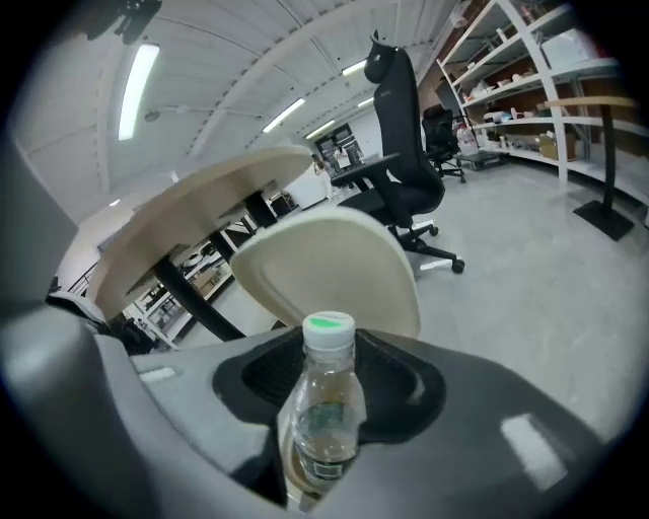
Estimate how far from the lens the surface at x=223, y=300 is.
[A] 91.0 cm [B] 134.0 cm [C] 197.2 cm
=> [C] 197.2 cm
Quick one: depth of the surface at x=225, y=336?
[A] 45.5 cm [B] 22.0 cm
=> [A] 45.5 cm
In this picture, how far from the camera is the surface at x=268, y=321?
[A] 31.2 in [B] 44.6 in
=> [B] 44.6 in
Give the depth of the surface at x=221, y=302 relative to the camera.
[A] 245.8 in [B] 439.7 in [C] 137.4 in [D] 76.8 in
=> [D] 76.8 in
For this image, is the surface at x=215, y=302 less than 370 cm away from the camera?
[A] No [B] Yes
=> [B] Yes
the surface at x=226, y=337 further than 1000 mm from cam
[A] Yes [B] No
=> [B] No
